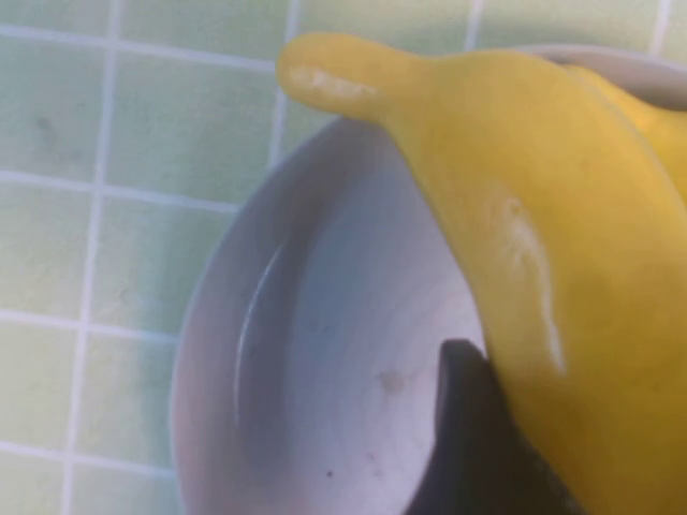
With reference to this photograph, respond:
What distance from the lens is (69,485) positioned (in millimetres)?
217

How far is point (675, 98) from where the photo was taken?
0.583 feet

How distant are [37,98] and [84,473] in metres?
0.123

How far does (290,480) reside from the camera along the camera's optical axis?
20.5 cm

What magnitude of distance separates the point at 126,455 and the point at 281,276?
0.080 m

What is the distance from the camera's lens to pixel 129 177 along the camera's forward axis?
210 mm

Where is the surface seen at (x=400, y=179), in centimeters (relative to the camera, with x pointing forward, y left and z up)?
(19.5, -1.8, 2.8)

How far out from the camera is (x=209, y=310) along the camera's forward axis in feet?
0.640

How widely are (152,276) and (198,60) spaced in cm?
7.0

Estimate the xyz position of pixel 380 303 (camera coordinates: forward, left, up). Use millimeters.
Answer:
(199, -12, -10)

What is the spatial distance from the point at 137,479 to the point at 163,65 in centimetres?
13.4

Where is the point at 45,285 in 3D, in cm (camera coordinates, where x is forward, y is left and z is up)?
(21.3, 9.6, -0.5)

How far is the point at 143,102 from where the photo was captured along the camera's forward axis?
0.683 ft

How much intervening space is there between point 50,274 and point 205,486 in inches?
3.35

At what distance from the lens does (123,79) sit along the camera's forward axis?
208mm

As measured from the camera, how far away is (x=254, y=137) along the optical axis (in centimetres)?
19.9

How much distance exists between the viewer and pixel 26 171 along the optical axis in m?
0.213

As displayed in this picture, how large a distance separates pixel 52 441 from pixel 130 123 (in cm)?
10.7
